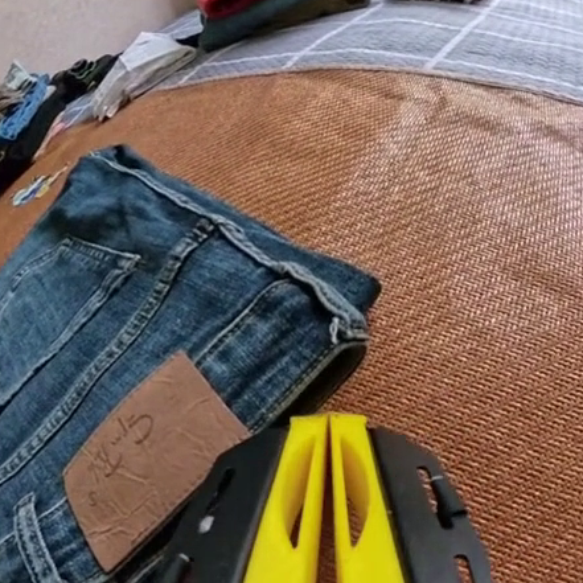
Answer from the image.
<question>Say whether the point at column 221, row 124 sits closer to the lens than the point at column 142, row 120 does. Yes or no?</question>
<answer>yes</answer>
<question>What depth does the camera see the point at column 528, row 259 at? Report lengths in centimetres. Number only.</question>
<answer>29.3</answer>
<question>what is the distance from camera to the point at column 354, row 171 minus the distance to the point at column 500, row 541
Report lengths in centimetres. Number only.</question>
<answer>26.0</answer>
